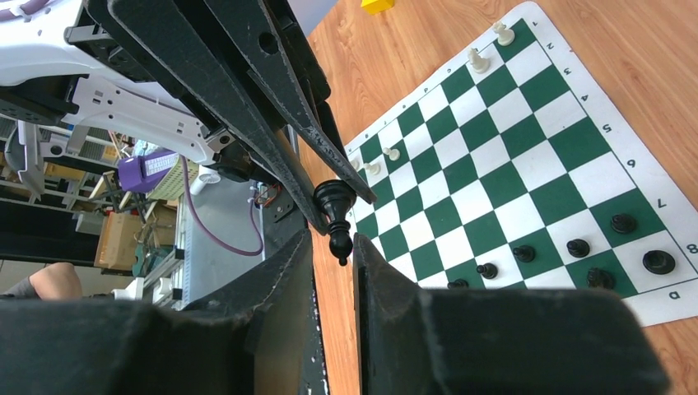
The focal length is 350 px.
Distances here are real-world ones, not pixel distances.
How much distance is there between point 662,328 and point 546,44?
273mm

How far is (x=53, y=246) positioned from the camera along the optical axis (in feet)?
11.96

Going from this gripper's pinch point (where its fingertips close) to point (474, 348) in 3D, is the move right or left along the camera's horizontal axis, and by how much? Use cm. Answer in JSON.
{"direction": "right", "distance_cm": 1.7}

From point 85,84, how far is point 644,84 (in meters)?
0.58

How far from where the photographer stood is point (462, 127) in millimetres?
409

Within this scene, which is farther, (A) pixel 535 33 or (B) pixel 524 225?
(A) pixel 535 33

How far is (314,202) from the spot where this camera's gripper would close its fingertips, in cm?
1.9

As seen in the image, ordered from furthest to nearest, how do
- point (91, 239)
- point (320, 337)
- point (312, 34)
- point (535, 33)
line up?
point (91, 239) > point (312, 34) > point (320, 337) > point (535, 33)

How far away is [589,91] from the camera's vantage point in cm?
31.9

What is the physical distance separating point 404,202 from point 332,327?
20.0 centimetres

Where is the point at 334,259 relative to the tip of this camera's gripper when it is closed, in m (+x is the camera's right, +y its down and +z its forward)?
(-0.010, 0.076, 0.368)

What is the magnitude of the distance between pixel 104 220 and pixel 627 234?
173.62 inches

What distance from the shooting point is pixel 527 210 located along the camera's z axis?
335 mm

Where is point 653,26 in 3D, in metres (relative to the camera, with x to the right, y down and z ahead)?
(0.260, -0.143, 0.296)

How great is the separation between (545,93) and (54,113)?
542 mm

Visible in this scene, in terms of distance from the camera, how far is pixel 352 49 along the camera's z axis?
61.4 cm

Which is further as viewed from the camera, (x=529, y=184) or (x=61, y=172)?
(x=61, y=172)

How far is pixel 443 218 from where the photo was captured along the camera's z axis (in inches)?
15.73

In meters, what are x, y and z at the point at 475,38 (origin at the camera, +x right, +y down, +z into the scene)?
(0.158, -0.192, 0.428)

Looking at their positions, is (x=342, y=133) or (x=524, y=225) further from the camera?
(x=342, y=133)

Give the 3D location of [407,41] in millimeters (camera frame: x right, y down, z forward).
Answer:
(90, -226, 516)

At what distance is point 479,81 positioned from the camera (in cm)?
40.8

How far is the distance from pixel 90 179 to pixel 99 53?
4717 millimetres

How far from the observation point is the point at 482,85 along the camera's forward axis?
1.323ft

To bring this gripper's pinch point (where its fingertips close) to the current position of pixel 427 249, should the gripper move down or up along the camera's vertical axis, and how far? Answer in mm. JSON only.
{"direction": "down", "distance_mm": 44}

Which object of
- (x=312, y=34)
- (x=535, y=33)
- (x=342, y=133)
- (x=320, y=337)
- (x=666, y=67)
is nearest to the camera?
(x=666, y=67)

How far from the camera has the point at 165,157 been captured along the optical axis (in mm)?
972
